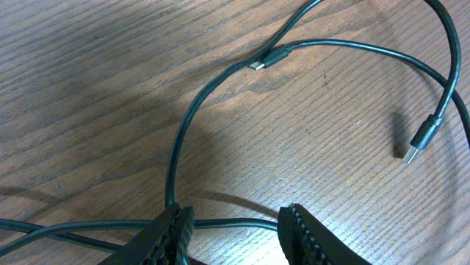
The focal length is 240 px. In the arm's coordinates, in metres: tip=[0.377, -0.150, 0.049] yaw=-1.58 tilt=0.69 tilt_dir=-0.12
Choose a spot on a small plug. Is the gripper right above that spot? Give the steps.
Small plug: pixel (424, 135)
Spot straight below the gripper: (225, 206)
Offset right in the picture ≈ 0.131 m
Offset up in the picture ≈ 0.047 m
Picture right, in the arm's axes = (cos(yaw), sin(yaw)) = (cos(-1.58), sin(-1.58)) = (-0.009, -1.000)
Picture up, in the arm's axes = (-sin(yaw), cos(yaw)) = (1.000, -0.009)
Move = offset right × picture right + offset up × picture up = 0.131 × (-0.009, -1.000) + 0.047 × (1.000, -0.009) = (0.046, -0.131) m
Target = tip + move = (0.377, -0.150) + (0.046, -0.131) = (0.423, -0.281) m
Length of the move = √(0.046² + (-0.131)²) = 0.139 m
Lined up (within 0.02 m)? 0.139 ≥ 0.02, so no
